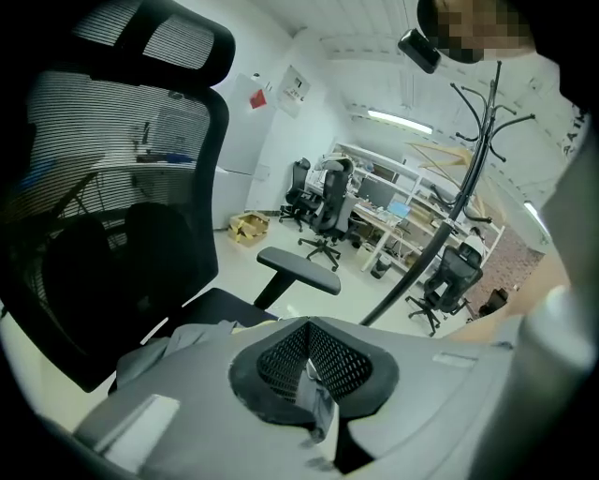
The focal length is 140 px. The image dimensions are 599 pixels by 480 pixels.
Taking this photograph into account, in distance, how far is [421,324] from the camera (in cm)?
126.7

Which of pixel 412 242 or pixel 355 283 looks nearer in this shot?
pixel 355 283

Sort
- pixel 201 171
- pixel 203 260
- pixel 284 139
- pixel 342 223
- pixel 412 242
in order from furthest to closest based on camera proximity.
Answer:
pixel 412 242 → pixel 284 139 → pixel 342 223 → pixel 203 260 → pixel 201 171

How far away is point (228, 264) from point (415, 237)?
10.843ft

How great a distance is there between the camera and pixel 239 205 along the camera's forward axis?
145.7 cm

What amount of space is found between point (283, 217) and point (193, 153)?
2150 mm

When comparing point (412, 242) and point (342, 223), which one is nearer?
point (342, 223)

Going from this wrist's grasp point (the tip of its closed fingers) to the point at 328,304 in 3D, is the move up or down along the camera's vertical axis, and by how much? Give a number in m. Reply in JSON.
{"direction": "down", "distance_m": 0.504}

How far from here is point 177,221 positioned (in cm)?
25.6

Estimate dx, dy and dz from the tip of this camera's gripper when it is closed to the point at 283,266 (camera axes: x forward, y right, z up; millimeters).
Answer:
(248, -57, -12)

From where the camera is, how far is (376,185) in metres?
2.15

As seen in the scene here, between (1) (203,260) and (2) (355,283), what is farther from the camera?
(2) (355,283)

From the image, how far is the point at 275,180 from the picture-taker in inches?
80.90

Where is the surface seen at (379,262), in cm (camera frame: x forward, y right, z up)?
(187.5, 110.8, -29.8)

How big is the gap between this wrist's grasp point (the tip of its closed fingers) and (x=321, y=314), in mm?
1101

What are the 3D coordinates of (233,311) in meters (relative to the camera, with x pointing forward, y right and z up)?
(0.404, -0.223, -0.228)

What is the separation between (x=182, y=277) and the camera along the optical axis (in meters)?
0.31

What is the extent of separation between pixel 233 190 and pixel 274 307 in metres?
1.15

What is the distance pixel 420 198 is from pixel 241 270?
2.92m

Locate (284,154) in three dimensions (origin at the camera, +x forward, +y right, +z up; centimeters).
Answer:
(190.0, -25.7, 129.4)

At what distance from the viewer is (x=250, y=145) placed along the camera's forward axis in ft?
3.74

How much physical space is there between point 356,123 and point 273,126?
9.263ft

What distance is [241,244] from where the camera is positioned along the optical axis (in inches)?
56.22

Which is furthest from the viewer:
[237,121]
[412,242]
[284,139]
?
[412,242]

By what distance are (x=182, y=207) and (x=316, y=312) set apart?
110.1cm

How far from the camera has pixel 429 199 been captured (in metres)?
2.00

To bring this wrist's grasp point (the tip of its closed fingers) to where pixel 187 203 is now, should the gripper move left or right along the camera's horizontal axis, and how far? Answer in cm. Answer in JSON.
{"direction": "left", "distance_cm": 27.1}
